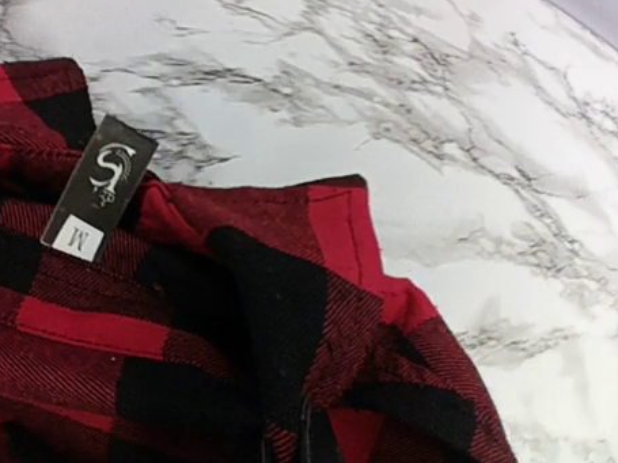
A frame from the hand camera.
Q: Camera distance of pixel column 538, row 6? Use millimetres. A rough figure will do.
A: 340 millimetres
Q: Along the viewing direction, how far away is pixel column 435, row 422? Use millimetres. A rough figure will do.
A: 91 millimetres
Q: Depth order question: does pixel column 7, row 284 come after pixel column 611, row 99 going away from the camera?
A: nope
